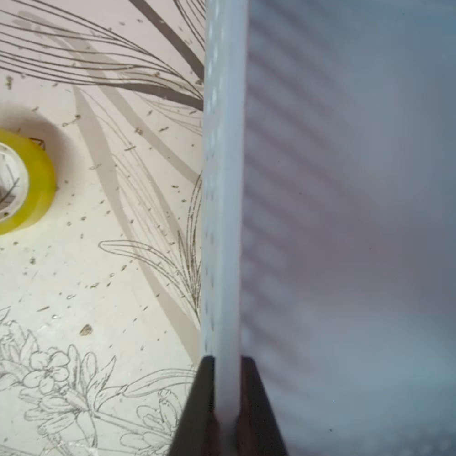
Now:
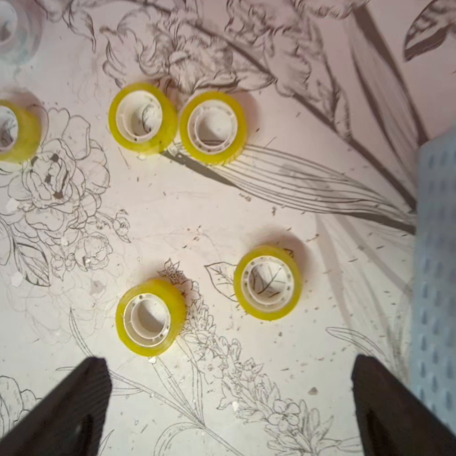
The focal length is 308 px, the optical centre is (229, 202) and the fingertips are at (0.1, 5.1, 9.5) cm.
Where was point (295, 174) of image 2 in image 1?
[39, 27]
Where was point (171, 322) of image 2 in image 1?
out of view
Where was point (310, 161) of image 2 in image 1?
[60, 10]
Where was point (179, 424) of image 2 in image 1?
out of view
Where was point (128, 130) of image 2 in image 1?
out of view
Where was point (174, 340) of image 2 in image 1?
out of view
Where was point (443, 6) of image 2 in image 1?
out of view
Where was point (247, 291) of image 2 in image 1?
out of view
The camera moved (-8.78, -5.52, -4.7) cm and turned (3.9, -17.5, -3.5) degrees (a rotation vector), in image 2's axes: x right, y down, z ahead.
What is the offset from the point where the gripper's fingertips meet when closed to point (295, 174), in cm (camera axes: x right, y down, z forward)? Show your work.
In image 1: (39, 27)
Lens distortion: small
Without the rotation = (39, 27) rotated by (-3.9, 17.5, 3.5) degrees = (163, 65)
Disparity in x = 163 - 295 = -132 px
Pixels from centre = 163 - 229 = -66 px
Depth = (focal length * move right - pixels from centre * move ahead) / disparity = (308 * (-8.78) - (-66) * (-4.7)) / (-132) = (-2704.24 - 310.2) / (-132) = -3014.44 / (-132) = 22.8 cm
Right of the camera: about 4.9 cm
Down from the camera: about -1.9 cm
Offset = (right, down, depth) - fingertips = (4.9, -1.9, 22.8) - (0.1, 5.1, 9.5) = (4.8, -7.0, 13.3) cm
Would the fingertips close on that exact spot? no
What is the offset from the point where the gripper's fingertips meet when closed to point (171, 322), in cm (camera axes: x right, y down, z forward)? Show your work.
In image 1: out of view, so can't triangulate
Depth: about 22.0 cm
Right of the camera: about -4.1 cm
Down from the camera: about 8.0 cm
Offset = (right, down, depth) - fingertips = (-4.1, 8.0, 22.0) - (0.1, 5.1, 9.5) = (-4.2, 2.9, 12.5) cm
Would the fingertips close on that exact spot? no
